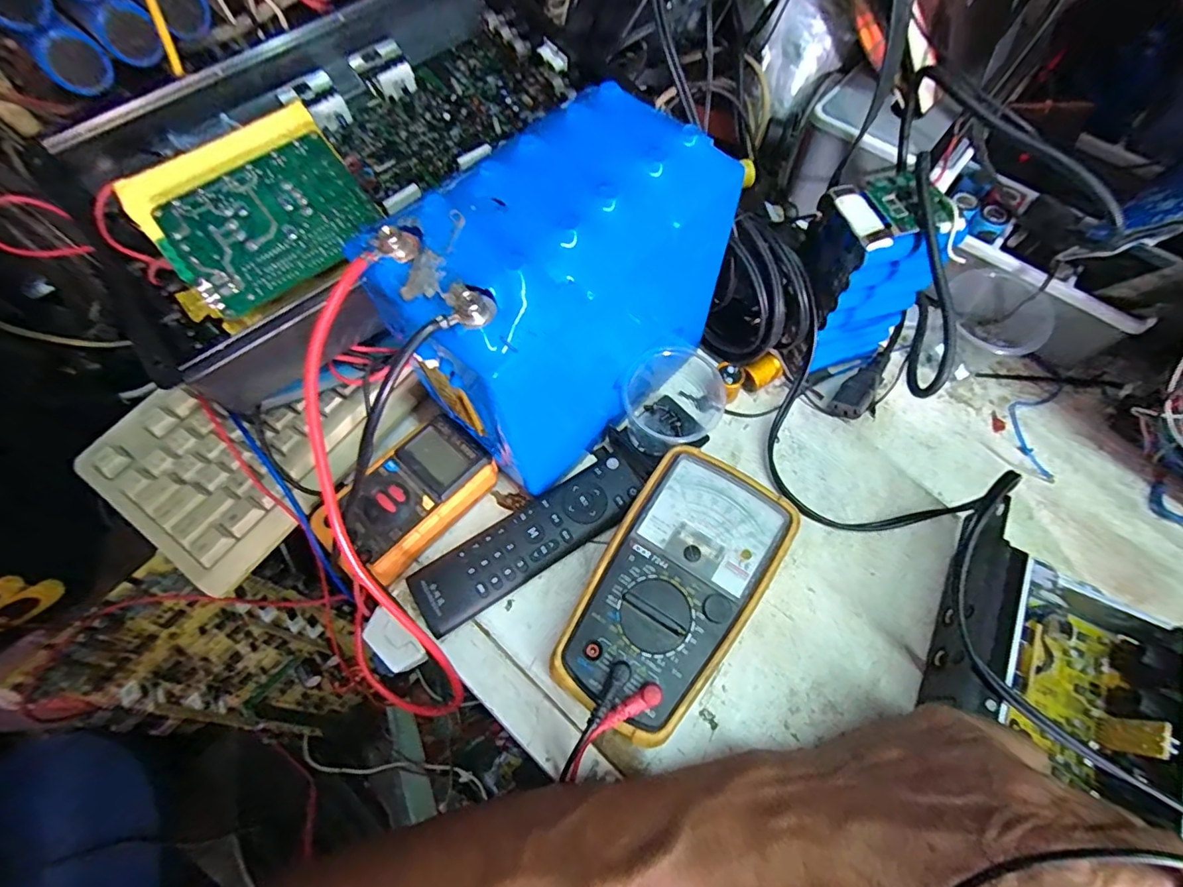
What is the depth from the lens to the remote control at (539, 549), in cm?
34.1
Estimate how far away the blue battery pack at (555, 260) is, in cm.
30.9
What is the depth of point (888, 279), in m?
0.328
